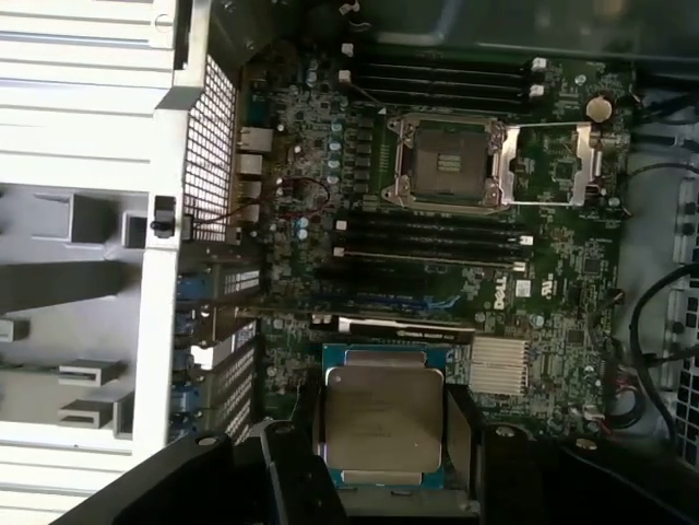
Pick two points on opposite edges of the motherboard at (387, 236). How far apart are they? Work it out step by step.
Actual size ≈ 29.8 cm
Opposite edges: (249, 228), (617, 250)
Size in pixels = √((617 − 249)² + (250 − 228)²) = 369 px
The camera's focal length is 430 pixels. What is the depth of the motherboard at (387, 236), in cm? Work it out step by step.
Depth = focal length × actual size / size in pixels = 430 × 29.8 / 369 = 34.7 cm
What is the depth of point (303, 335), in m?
0.35
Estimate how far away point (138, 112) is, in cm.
37.1
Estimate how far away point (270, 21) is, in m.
0.28
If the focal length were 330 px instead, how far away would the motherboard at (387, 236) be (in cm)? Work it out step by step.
Depth = focal length × actual size / size in pixels = 330 × 29.8 / 369 = 26.7 cm
